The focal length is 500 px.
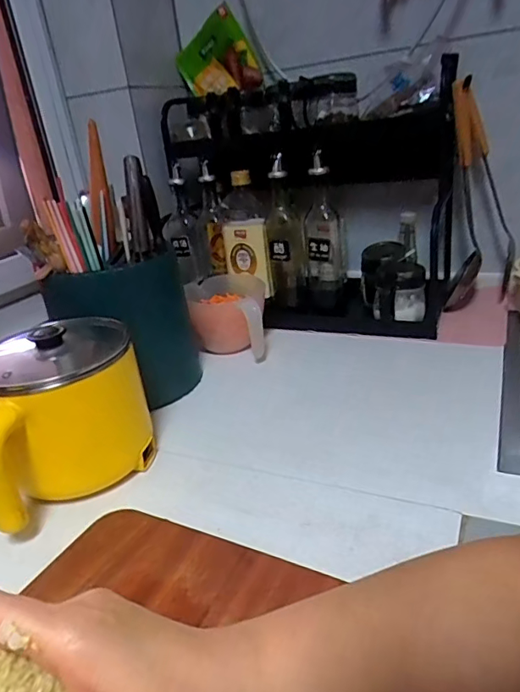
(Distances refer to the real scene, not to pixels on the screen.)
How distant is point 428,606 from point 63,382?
378 millimetres

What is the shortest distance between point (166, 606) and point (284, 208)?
688 mm

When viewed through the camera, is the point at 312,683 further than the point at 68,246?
No

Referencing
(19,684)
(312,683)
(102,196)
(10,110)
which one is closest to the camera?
(19,684)

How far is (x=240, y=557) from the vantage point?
402 mm

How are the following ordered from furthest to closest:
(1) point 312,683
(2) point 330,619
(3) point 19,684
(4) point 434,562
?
1. (4) point 434,562
2. (2) point 330,619
3. (1) point 312,683
4. (3) point 19,684

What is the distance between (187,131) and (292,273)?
346mm

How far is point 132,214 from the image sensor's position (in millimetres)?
683

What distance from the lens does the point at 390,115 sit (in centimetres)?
74.0

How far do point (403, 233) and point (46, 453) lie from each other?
71.0 cm

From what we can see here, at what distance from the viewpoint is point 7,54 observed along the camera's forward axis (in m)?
0.93

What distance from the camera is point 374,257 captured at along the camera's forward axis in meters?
0.88

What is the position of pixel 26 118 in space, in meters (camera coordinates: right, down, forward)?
(-0.462, -0.450, 0.988)

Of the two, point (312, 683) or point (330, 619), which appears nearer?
point (312, 683)

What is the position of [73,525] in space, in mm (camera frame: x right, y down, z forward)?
(-192, 185, 514)

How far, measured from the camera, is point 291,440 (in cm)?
59.5

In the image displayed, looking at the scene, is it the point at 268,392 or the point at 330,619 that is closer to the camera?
the point at 330,619

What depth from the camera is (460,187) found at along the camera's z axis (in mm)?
823

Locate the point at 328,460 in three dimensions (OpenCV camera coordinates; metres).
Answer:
(0.075, 0.127, 0.550)

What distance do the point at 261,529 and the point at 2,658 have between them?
289 millimetres

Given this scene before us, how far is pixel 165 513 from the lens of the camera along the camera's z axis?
0.50 metres

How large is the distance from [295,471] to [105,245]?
0.42 meters

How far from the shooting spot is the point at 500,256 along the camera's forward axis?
93.8cm
